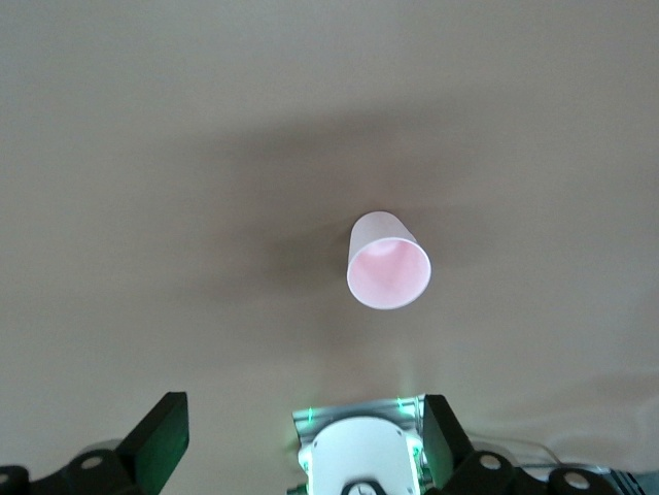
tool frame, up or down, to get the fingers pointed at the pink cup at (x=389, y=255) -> It's up in the gripper's frame.
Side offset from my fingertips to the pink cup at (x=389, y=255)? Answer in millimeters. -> Probably 70mm right.
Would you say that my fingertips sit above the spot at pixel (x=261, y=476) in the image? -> Yes.
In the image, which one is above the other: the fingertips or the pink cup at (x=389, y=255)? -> In the image, the pink cup at (x=389, y=255) is above the fingertips.
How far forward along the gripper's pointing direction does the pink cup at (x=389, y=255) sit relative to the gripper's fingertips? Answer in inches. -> Looks like 10in.
